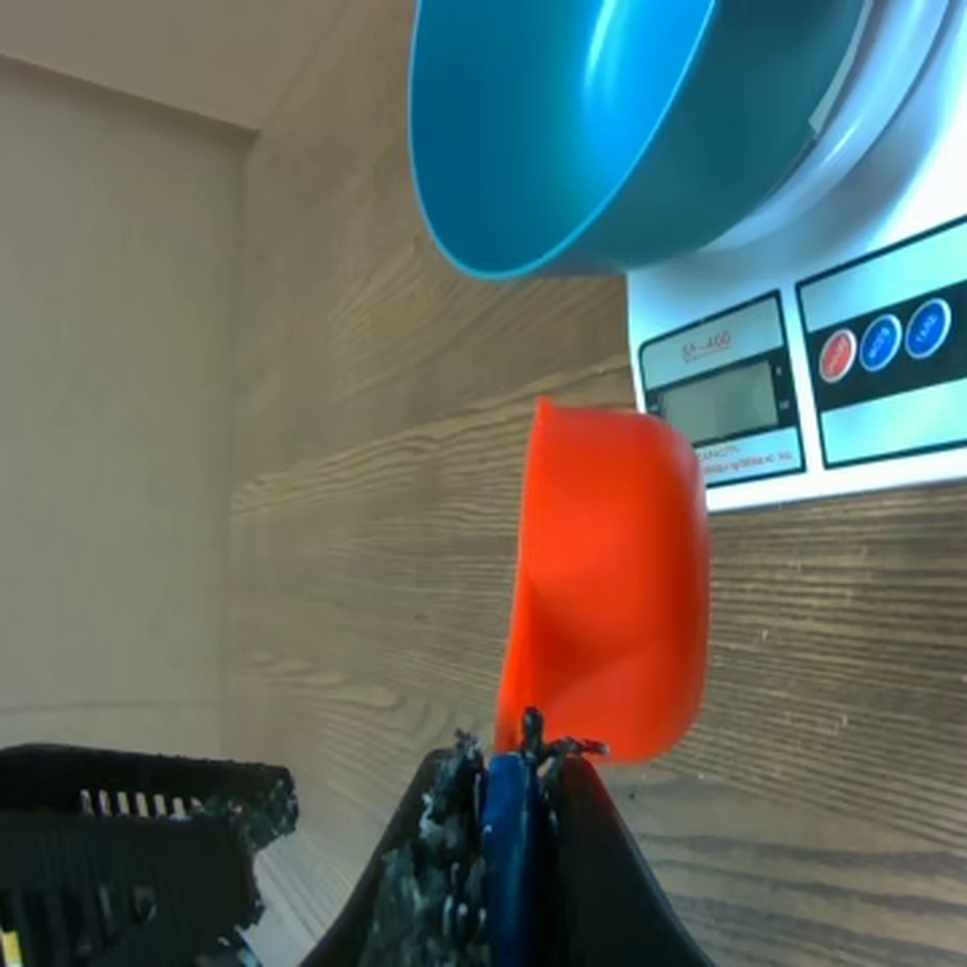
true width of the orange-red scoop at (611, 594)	30 mm
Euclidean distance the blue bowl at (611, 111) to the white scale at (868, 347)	134 mm
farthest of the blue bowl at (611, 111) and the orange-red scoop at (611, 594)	the blue bowl
